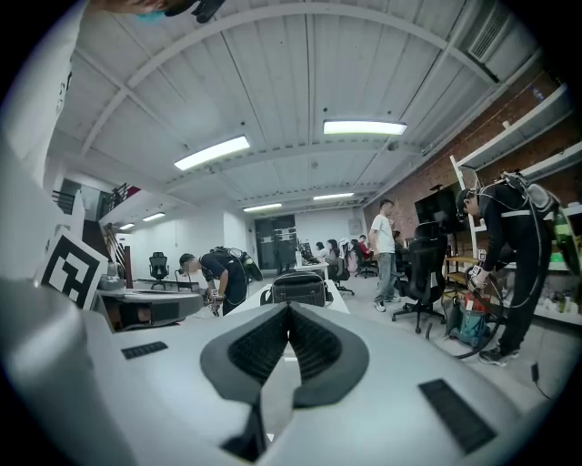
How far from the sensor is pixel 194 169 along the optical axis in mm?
2272

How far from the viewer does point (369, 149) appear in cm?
203.1

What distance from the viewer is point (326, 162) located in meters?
2.749

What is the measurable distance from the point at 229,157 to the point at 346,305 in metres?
3.370

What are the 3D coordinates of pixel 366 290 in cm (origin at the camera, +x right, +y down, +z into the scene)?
(160.9, 116.9, 260.6)

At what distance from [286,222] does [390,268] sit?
3.555 metres

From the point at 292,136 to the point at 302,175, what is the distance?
4.374 feet

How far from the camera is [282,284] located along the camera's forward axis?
62.1 cm

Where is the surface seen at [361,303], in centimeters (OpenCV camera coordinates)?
(122.0, 116.4, 207.6)

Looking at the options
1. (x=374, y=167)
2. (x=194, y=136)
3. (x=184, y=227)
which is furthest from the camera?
(x=184, y=227)

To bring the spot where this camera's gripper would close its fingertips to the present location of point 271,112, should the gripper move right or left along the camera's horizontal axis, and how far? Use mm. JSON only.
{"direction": "left", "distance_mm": 251}

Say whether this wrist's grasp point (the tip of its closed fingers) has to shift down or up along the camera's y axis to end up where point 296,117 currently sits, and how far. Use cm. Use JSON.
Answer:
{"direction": "up", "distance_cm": 171.2}

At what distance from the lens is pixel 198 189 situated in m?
3.063

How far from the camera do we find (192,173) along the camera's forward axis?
234.3 cm

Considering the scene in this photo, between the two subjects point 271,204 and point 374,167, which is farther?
point 271,204

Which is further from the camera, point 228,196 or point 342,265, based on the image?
point 228,196

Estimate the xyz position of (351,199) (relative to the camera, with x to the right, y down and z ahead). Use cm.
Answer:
(208.9, -125.8, 440.7)

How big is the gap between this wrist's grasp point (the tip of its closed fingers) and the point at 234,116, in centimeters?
220.0

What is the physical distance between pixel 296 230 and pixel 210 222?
8.927 feet

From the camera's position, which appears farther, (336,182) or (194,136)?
(336,182)

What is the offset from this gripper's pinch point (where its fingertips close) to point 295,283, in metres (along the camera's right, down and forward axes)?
(0.027, 0.169, 0.516)

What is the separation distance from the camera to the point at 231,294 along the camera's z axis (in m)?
1.391

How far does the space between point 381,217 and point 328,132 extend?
1435mm

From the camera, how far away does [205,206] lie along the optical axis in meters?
3.609

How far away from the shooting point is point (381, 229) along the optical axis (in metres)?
1.830

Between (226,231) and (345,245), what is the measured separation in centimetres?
304.3

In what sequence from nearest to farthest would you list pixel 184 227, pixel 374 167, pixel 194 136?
1. pixel 194 136
2. pixel 374 167
3. pixel 184 227
